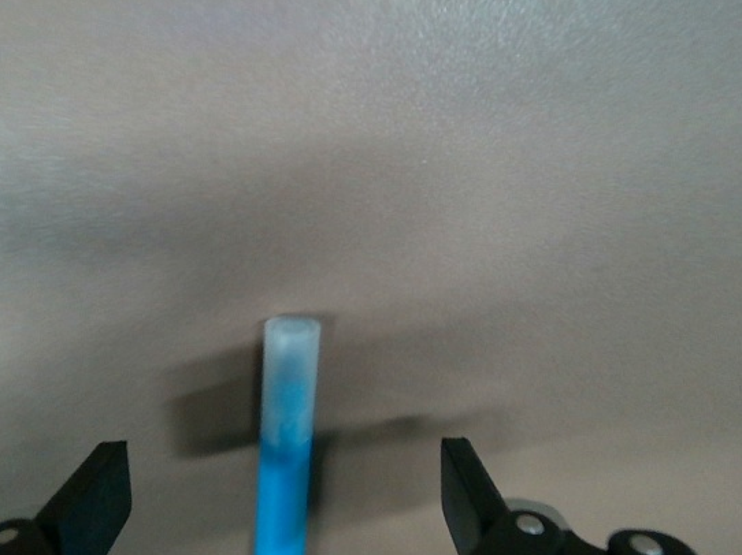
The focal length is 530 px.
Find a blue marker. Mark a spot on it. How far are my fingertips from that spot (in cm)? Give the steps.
Where the fingertips would meet: pixel (285, 449), depth ≈ 16.4 cm
Blue marker: pixel (292, 343), depth ≈ 14.8 cm
Ahead = object depth - fingertip depth = 14.8 - 16.4 = -1.6 cm
Right of the fingertips ≈ 0.3 cm
Down from the fingertips ≈ -3.5 cm
Straight-line distance = √(ahead² + right² + down²) = √((-1.6)² + 0.3² + (-3.5)²) = 3.9 cm
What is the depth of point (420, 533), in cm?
17.2
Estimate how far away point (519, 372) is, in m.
0.156
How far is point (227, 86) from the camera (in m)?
0.136
